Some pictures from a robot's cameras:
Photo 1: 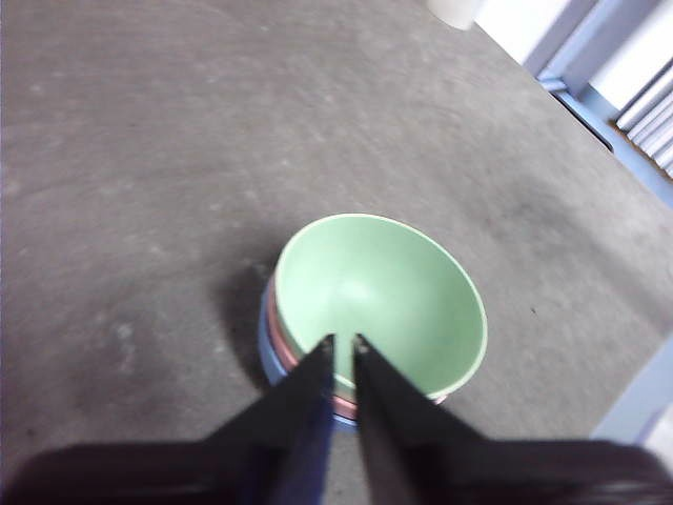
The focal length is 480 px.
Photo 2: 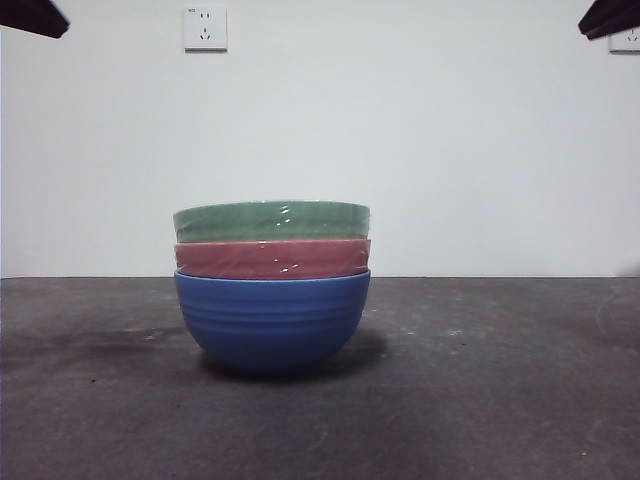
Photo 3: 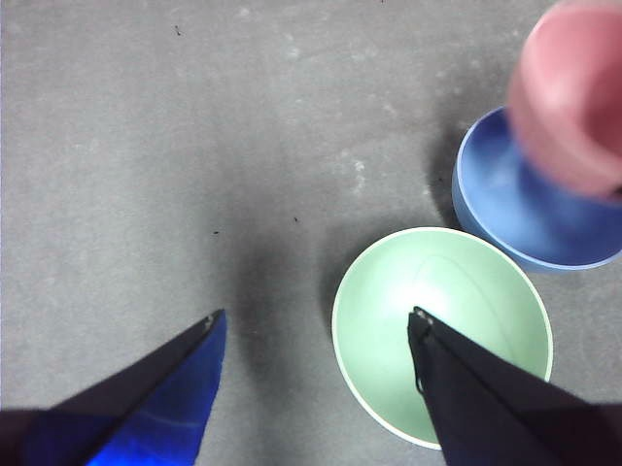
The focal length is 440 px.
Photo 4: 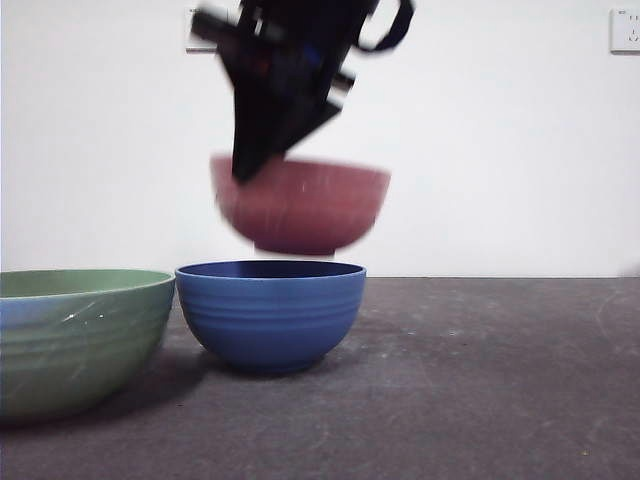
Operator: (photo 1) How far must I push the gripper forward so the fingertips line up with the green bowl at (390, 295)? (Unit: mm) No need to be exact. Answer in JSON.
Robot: {"value_mm": 250}
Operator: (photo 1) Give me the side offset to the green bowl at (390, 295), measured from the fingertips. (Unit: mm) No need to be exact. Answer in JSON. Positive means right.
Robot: {"right_mm": 39}
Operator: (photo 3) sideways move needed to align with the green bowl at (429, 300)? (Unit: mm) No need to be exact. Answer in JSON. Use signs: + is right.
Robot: {"right_mm": 93}
